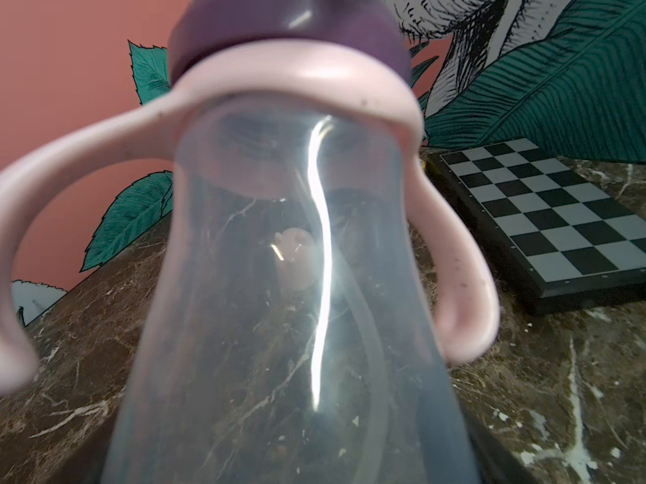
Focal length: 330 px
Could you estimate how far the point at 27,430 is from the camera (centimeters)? 31.7cm
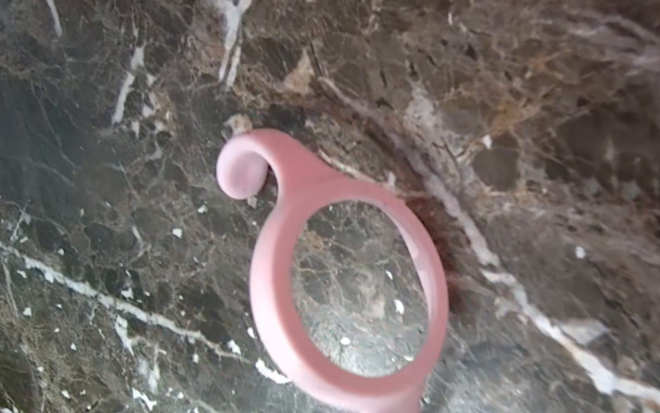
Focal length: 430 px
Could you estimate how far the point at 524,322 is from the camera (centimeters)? 14.2cm
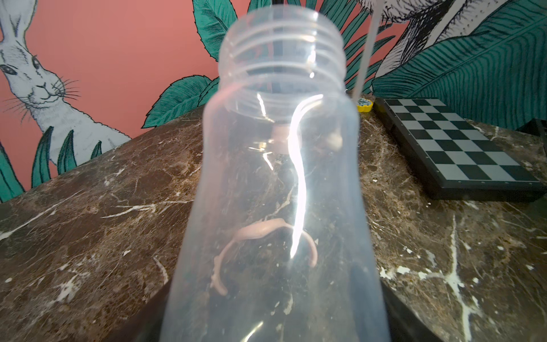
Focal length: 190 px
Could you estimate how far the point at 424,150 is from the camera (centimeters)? 33.9cm
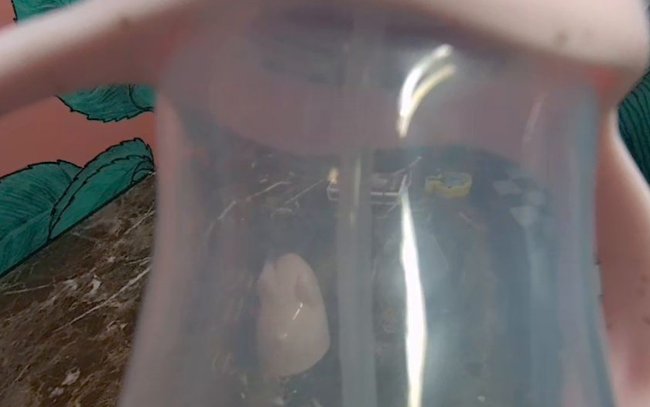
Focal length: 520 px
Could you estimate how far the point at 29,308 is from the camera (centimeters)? 49.5cm
